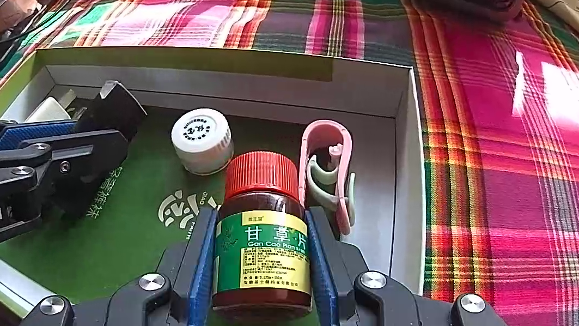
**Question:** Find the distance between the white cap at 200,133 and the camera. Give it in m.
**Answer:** Maybe 0.150 m.

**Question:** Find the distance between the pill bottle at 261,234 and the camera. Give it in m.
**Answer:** Maybe 0.097 m.

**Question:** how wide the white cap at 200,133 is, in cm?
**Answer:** It measures about 2.6 cm.

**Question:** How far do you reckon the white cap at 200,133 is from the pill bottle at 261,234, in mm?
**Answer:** roughly 67 mm

